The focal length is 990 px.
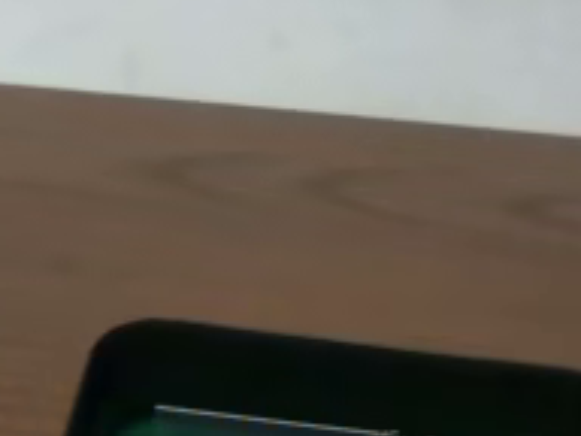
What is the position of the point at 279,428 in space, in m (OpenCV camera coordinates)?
(-0.005, 0.077, 0.359)

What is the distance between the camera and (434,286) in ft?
1.51

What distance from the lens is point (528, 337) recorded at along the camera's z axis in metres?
0.44

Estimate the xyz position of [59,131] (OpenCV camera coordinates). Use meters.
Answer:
(-0.134, -0.049, 0.557)

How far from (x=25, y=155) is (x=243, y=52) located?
0.15 metres

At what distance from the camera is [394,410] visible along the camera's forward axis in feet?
1.17

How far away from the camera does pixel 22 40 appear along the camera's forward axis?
1.955ft

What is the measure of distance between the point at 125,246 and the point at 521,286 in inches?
7.37

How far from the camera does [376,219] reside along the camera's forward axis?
0.51 m

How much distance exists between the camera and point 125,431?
345 mm

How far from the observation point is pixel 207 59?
1.983 ft

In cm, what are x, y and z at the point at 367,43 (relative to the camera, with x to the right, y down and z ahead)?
(4.5, -10.4, 60.4)

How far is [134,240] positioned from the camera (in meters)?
0.46

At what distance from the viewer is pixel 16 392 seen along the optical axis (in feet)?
1.18
